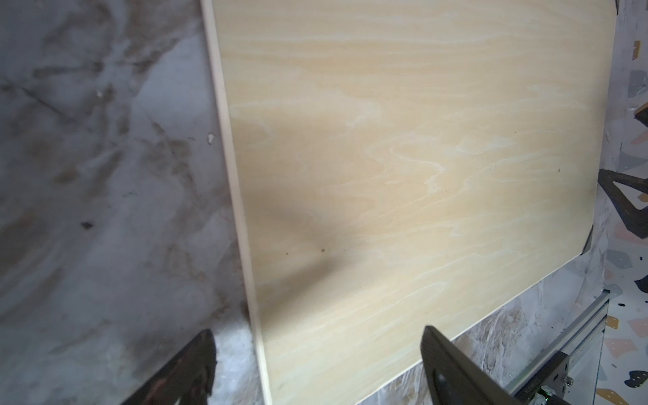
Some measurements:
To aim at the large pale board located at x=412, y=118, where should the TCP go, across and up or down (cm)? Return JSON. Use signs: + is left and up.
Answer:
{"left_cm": -5.4, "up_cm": 7.1}
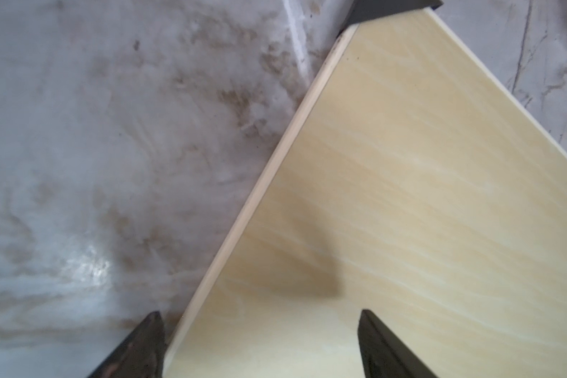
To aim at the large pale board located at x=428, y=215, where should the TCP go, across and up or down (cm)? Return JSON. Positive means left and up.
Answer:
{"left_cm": -7.9, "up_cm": 2.2}
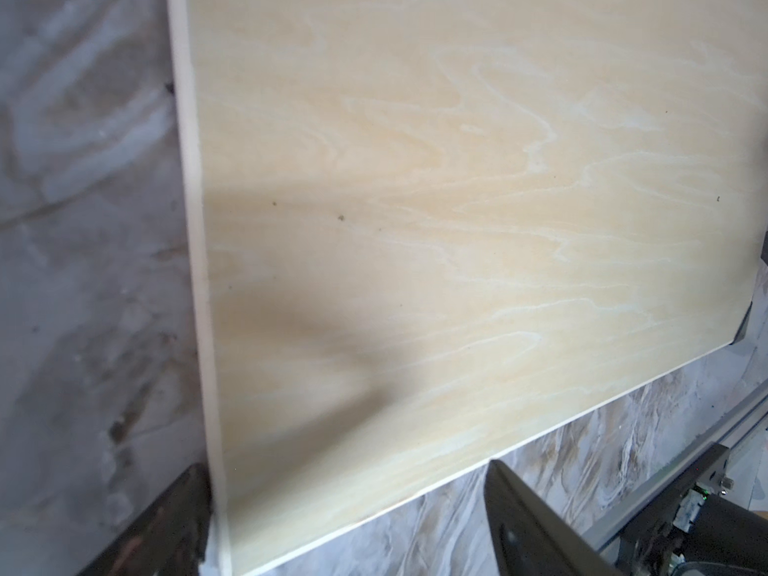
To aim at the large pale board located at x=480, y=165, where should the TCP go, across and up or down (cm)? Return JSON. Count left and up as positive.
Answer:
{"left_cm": -4.3, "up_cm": 7.1}
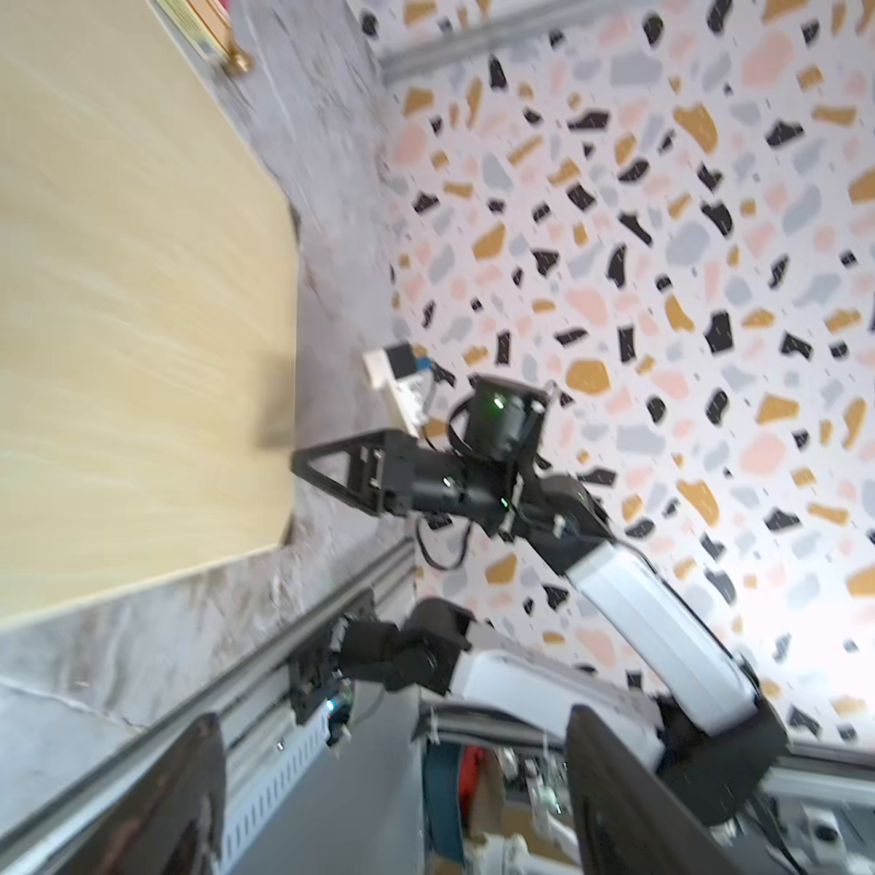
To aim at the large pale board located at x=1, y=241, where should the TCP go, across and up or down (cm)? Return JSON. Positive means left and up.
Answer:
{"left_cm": 19.0, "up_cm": 6.5}
